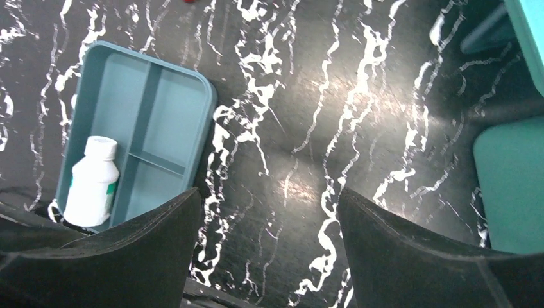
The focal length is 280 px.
Does the tray @ (146, 101) appear on the left or right relative to the tool tip? Tell me briefly.

Confirmed: left.

how far ahead of the gripper tips is the bottle @ (95, 172) along its axis
In cm, please. Tell me briefly.

The bottle @ (95, 172) is 10.7 cm ahead.

Is the bottle @ (95, 172) leftwards compared to the claw? (Y/N)

Y

Still short of the tray @ (146, 101) after the jaws advance 10 cm straight ahead? (Y/N)

Y

